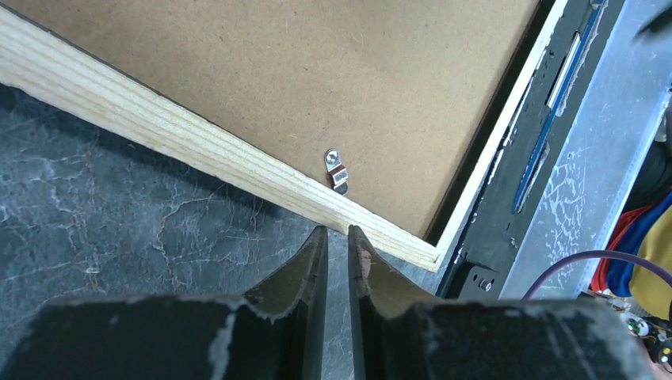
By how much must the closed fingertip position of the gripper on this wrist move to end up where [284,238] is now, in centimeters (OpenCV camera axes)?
(-2.4, 0.4, 1.0)

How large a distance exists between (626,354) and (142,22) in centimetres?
11.9

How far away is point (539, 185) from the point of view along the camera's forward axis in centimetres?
33.5

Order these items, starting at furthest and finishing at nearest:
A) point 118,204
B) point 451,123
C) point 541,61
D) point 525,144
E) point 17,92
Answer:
point 525,144, point 541,61, point 451,123, point 118,204, point 17,92

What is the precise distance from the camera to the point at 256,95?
0.12 m

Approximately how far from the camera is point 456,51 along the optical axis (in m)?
0.18

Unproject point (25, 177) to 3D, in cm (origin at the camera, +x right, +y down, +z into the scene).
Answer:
(-8.8, -0.4, 9.4)

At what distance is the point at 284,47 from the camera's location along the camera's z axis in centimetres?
12.1

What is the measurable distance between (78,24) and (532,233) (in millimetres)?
399

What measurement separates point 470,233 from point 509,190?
0.196ft

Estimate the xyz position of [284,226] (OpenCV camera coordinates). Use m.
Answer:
(-0.026, 0.016, 0.157)

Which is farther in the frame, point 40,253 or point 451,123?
point 451,123

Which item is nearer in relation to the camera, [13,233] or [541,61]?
[13,233]

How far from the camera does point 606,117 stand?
1.381 feet

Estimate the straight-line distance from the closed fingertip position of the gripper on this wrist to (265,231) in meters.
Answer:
0.03

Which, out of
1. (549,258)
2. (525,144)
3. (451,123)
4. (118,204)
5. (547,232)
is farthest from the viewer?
(549,258)

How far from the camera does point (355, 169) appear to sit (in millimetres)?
161

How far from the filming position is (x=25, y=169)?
0.308 feet

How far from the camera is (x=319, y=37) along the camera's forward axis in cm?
12.9

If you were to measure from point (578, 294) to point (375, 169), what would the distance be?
0.63m

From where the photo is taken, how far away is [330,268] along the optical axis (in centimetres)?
18.4

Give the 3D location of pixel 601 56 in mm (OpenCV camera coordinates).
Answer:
(268, -138, 349)

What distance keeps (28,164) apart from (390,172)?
5.50 inches

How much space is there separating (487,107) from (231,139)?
17.4 cm

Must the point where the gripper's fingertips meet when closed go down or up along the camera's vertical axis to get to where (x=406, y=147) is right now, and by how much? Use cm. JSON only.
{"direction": "up", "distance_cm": 4.1}

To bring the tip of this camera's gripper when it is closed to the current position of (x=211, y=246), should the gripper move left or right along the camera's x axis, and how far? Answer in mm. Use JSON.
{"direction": "left", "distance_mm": 50}

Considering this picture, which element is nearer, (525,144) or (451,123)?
(451,123)
